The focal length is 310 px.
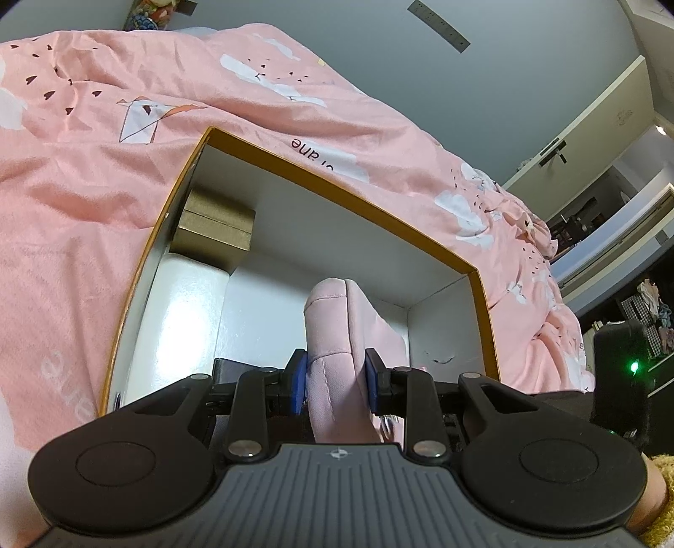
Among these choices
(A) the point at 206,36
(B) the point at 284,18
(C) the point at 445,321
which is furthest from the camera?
(B) the point at 284,18

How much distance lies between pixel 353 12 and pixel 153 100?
1.60 m

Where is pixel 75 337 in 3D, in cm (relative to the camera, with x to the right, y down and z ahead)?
(-15.1, 3.2, 13.1)

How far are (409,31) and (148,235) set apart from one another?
1.83m

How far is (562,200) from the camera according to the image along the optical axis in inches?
75.62

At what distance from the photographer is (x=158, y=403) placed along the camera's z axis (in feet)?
0.24

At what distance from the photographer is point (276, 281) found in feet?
0.98

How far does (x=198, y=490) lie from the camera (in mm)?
45

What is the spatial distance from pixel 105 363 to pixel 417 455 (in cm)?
18.9

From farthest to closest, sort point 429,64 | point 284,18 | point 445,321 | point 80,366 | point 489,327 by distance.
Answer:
point 429,64
point 284,18
point 445,321
point 489,327
point 80,366

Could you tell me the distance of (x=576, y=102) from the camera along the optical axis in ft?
4.67

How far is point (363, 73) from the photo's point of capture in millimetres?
1506

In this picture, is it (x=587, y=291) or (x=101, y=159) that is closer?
(x=101, y=159)

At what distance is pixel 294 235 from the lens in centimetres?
27.9

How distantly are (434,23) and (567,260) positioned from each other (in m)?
2.79

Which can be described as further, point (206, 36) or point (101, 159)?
point (206, 36)

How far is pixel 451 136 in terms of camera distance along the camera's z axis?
1.77 metres

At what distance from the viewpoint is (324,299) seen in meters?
0.16

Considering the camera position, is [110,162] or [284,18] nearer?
[110,162]

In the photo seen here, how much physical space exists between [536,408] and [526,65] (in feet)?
7.20

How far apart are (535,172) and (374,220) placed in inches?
78.67

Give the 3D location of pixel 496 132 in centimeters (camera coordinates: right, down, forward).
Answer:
(102.9, -97.3, 170.1)

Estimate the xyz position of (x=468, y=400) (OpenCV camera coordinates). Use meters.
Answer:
(0.038, 0.035, 0.083)
